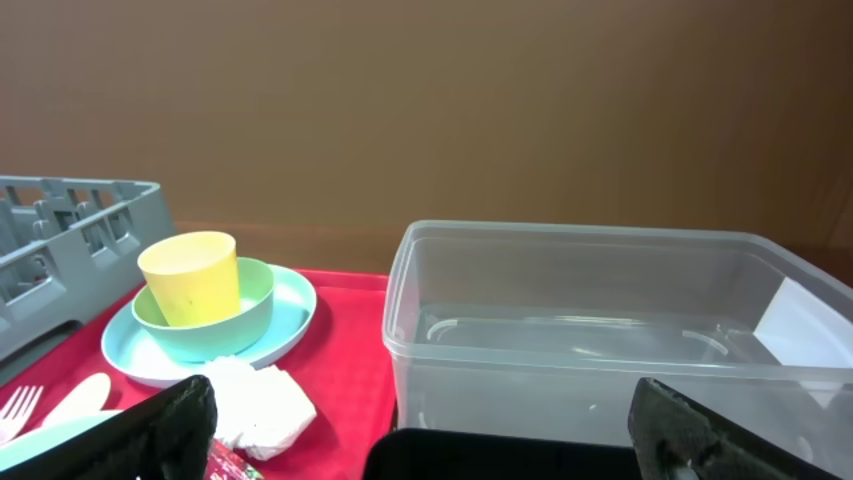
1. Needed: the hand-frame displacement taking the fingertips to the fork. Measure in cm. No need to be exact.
left by 30 cm, down by 18 cm, forward by 17 cm
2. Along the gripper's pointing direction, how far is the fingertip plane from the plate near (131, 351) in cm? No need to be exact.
about 22 cm
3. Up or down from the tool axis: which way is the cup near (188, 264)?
down
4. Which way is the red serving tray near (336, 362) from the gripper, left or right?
left
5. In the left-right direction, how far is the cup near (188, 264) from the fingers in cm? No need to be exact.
left by 19 cm
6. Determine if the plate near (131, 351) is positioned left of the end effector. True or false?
true
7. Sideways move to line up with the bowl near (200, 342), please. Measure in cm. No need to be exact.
left by 18 cm
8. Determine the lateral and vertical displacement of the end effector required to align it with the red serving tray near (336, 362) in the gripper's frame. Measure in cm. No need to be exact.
left by 8 cm, down by 18 cm
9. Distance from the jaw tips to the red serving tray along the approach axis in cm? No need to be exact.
about 23 cm
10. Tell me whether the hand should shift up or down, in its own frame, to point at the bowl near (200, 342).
down
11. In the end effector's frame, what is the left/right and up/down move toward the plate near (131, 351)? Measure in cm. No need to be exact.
left by 25 cm, down by 17 cm
